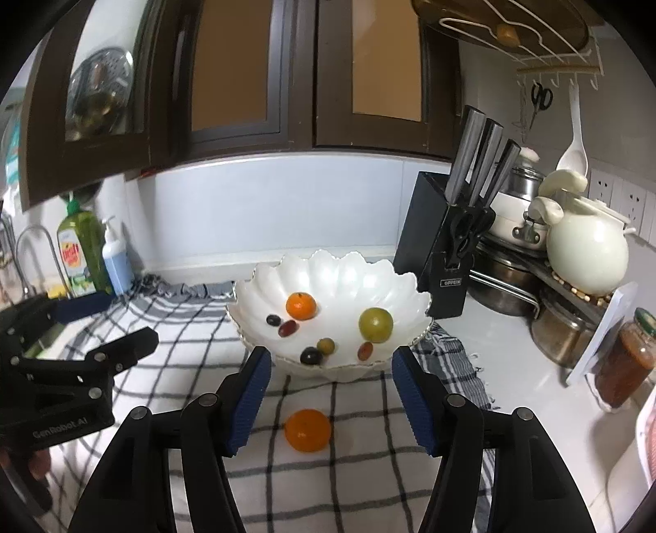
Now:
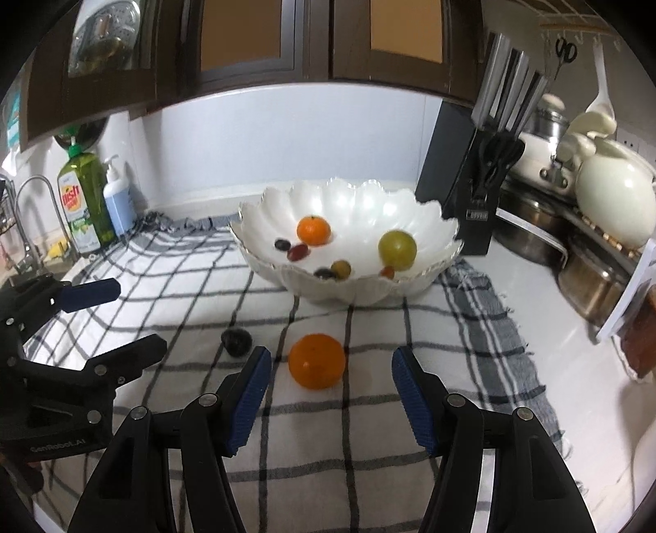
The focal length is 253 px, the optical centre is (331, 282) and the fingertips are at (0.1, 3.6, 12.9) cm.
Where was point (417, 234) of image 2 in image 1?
[394, 307]
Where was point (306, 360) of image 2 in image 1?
[299, 431]
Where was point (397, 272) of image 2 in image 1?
[375, 346]
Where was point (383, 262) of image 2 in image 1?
[363, 337]
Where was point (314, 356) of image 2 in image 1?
[305, 428]
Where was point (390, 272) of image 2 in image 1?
[369, 347]
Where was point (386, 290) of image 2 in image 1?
[363, 371]
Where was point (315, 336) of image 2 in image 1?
[305, 411]
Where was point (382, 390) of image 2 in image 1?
[361, 450]
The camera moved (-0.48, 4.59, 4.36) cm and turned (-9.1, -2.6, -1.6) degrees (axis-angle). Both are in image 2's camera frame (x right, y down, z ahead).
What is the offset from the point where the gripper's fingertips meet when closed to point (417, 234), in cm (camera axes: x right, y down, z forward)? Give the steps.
Same point in image 1: (394, 307)
Lens distortion: too large to triangulate
Depth ≈ 34.1 cm
Right of the camera ≈ 12.3 cm
Down from the camera ≈ -6.7 cm
Offset = (right, down, depth) − fingertips = (12.3, -6.7, 34.1) − (0.1, 3.6, 12.9) = (12.2, -10.3, 21.2) cm
Would closing now pinch that exact spot? no
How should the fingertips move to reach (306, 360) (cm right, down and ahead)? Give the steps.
Same point in image 1: (299, 431)
Lens distortion: too large to triangulate
Depth ≈ 18.0 cm
Right of the camera ≈ -1.9 cm
Down from the camera ≈ 5.8 cm
Offset = (right, down, depth) − fingertips = (-1.9, 5.8, 18.0) − (0.1, 3.6, 12.9) = (-2.0, 2.2, 5.1) cm
Would closing now pinch that exact spot? no
